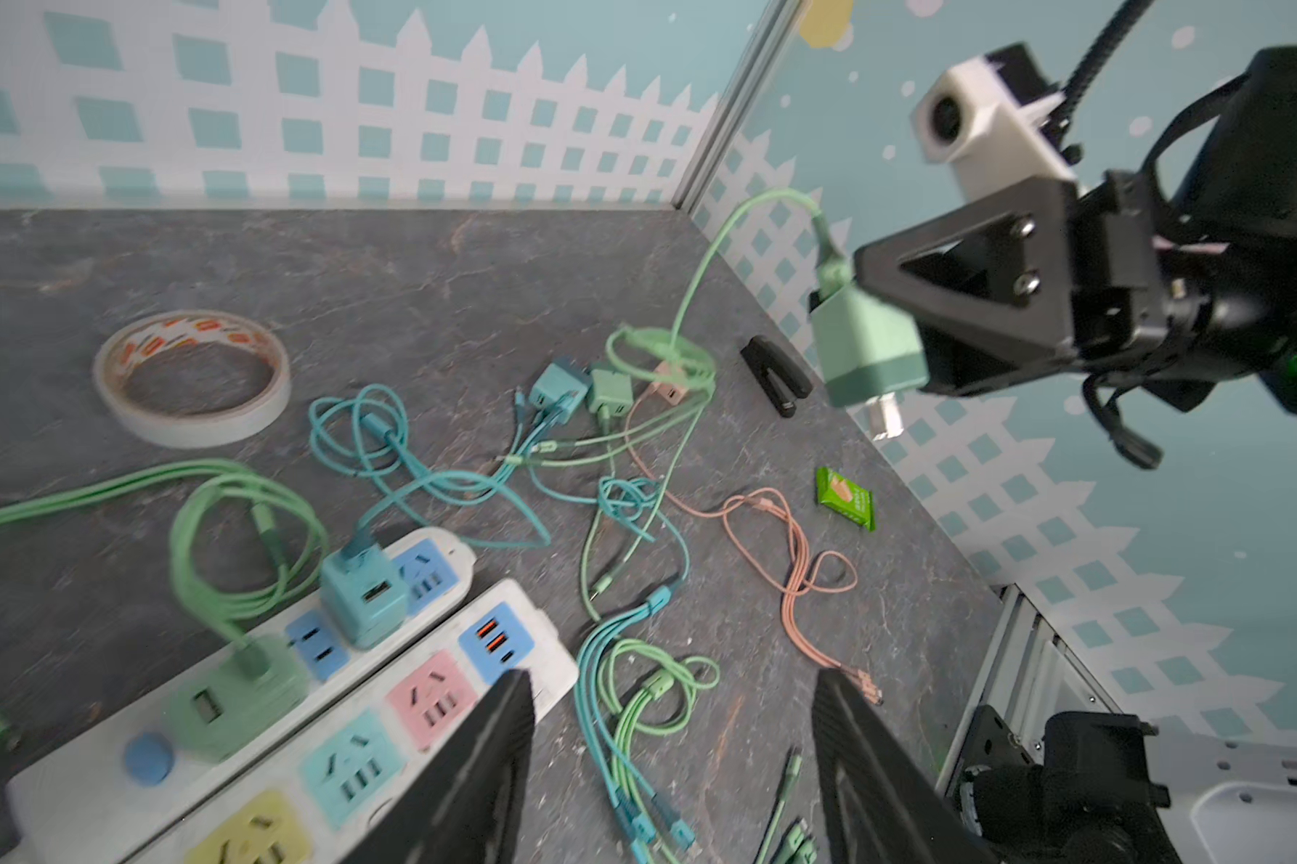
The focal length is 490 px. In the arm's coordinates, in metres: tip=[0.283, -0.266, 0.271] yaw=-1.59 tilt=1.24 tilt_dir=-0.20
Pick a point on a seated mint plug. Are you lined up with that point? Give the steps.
Seated mint plug: at (242, 679)
Where the gripper would land if lowered straight down: (459, 817)
Error right in the picture ≈ -0.107 m
Error up in the picture ≈ 0.035 m
Picture right, in the arm's axes = (cos(yaw), sin(yaw)) = (cos(-1.59), sin(-1.59)) = (-0.019, -1.000)
Picture up, in the arm's axes = (-sin(yaw), cos(yaw)) = (1.000, -0.019)
Move = error right * picture right + error up * picture up = -0.107 * (-0.019, -1.000) + 0.035 * (1.000, -0.019) = (0.037, 0.106) m
Goal = tip + move = (0.283, -0.266) + (0.037, 0.106) = (0.320, -0.160) m
Distance to move = sqrt(0.037^2 + 0.106^2) = 0.112 m
Lined up (within 0.02 m)? 0.112 >= 0.02, so no
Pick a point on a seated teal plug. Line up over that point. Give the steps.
Seated teal plug: at (362, 595)
Where the gripper would land if lowered straight down: (459, 817)
Error right in the picture ≈ -0.076 m
Error up in the picture ≈ 0.075 m
Picture right, in the arm's axes = (cos(yaw), sin(yaw)) = (cos(-1.59), sin(-1.59)) = (-0.019, -1.000)
Picture up, in the arm's axes = (-sin(yaw), cos(yaw)) = (1.000, -0.019)
Move = error right * picture right + error up * picture up = -0.076 * (-0.019, -1.000) + 0.075 * (1.000, -0.019) = (0.076, 0.075) m
Goal = tip + move = (0.283, -0.266) + (0.076, 0.075) = (0.359, -0.191) m
Distance to move = sqrt(0.076^2 + 0.075^2) = 0.107 m
Lined up already (within 0.02 m)? 0.107 >= 0.02, so no
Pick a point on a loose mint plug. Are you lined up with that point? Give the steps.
Loose mint plug: at (613, 393)
Where the gripper would land if lowered straight down: (459, 817)
Error right in the picture ≈ 0.056 m
Error up in the picture ≈ 0.300 m
Picture right, in the arm's axes = (cos(yaw), sin(yaw)) = (cos(-1.59), sin(-1.59)) = (-0.019, -1.000)
Picture up, in the arm's axes = (-sin(yaw), cos(yaw)) = (1.000, -0.019)
Move = error right * picture right + error up * picture up = 0.056 * (-0.019, -1.000) + 0.300 * (1.000, -0.019) = (0.299, -0.062) m
Goal = tip + move = (0.283, -0.266) + (0.299, -0.062) = (0.582, -0.328) m
Distance to move = sqrt(0.299^2 + (-0.062)^2) = 0.305 m
Lined up (within 0.02 m)? 0.305 >= 0.02, so no
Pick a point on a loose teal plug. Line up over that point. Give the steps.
Loose teal plug: at (558, 384)
Where the gripper would land if lowered straight down: (459, 817)
Error right in the picture ≈ 0.005 m
Error up in the picture ≈ 0.287 m
Picture right, in the arm's axes = (cos(yaw), sin(yaw)) = (cos(-1.59), sin(-1.59)) = (-0.019, -1.000)
Picture up, in the arm's axes = (-sin(yaw), cos(yaw)) = (1.000, -0.019)
Move = error right * picture right + error up * picture up = 0.005 * (-0.019, -1.000) + 0.287 * (1.000, -0.019) = (0.287, -0.010) m
Goal = tip + move = (0.283, -0.266) + (0.287, -0.010) = (0.570, -0.276) m
Distance to move = sqrt(0.287^2 + (-0.010)^2) = 0.287 m
Lined up already (within 0.02 m)? 0.287 >= 0.02, so no
